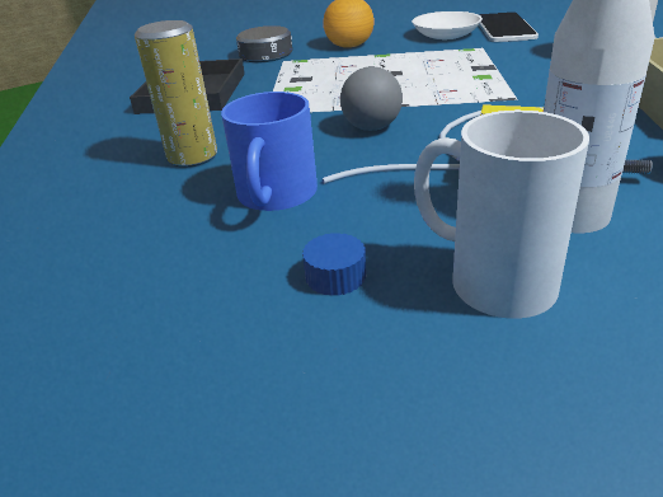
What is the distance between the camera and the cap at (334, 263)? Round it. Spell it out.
Thirty-eight centimetres.

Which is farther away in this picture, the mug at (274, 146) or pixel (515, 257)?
The mug at (274, 146).

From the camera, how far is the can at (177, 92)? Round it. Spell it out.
Fifty-one centimetres.

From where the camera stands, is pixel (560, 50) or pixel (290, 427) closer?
Pixel (290, 427).

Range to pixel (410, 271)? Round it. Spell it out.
Forty centimetres.

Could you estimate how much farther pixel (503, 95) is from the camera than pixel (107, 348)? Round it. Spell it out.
Thirty centimetres.

